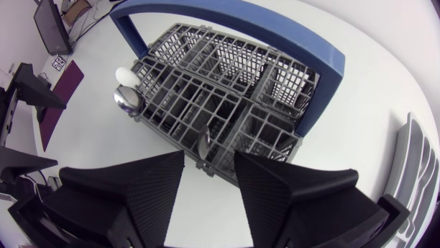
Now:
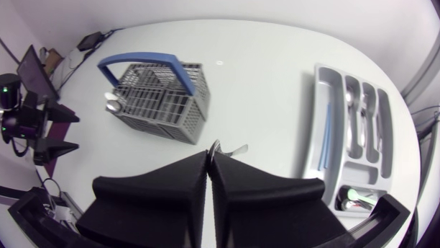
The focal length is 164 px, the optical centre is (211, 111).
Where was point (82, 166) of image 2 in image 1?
[79, 152]
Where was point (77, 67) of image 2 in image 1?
[101, 18]
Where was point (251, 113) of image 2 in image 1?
[338, 156]
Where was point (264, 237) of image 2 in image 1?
on the gripper
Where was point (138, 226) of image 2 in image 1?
on the gripper
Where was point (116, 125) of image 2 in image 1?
hidden
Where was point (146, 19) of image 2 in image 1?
out of view
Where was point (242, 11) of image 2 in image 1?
[332, 2]
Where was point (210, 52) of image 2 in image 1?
hidden
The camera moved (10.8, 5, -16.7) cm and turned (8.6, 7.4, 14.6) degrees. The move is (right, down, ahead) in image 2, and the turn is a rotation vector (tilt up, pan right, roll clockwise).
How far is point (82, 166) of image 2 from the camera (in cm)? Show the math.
Same point in image 1: (79, 152)
Lens distortion: too large to triangulate
Estimated depth ≈ 41.7 cm
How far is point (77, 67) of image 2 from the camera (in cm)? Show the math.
Same point in image 1: (101, 18)
Lens distortion: too large to triangulate
Estimated depth ≈ 75.4 cm
